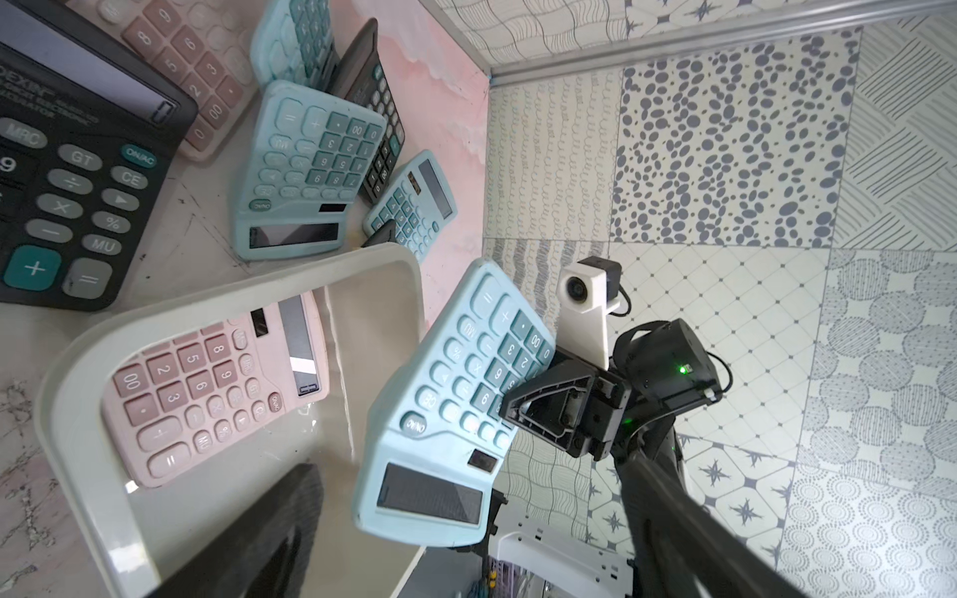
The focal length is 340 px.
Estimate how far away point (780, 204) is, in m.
0.575
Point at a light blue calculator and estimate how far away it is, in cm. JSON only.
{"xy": [436, 432], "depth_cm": 19.5}
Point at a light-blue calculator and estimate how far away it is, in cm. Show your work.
Location: (317, 135)
Opposite edges: (278, 258), (329, 95)
Size in pixels = √((329 − 278)² + (258 − 95)²) = 171 px
Physical size ≈ 14.9 cm
Distance from the camera = focal length × physical size / size in pixels = 340 × 14.9 / 171 = 29.6 cm
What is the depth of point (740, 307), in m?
0.614
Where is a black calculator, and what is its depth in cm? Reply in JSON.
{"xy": [94, 117], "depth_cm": 19.2}
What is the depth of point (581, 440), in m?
0.266
